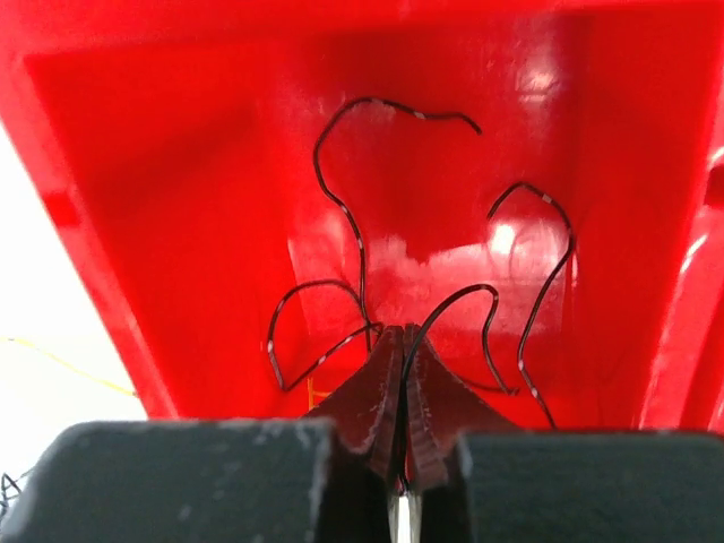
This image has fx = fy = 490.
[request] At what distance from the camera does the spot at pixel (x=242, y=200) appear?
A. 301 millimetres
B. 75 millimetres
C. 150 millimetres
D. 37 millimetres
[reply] C.
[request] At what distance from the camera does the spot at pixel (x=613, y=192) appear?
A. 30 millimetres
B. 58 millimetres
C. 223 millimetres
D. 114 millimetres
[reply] D.
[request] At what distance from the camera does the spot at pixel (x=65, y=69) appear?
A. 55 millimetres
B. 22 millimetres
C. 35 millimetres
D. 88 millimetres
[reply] D.
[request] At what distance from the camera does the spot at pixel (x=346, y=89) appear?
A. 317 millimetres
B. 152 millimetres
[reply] B.
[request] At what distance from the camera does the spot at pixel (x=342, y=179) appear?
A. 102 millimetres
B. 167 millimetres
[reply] B.
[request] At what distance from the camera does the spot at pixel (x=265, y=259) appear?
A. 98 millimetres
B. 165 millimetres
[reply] B.
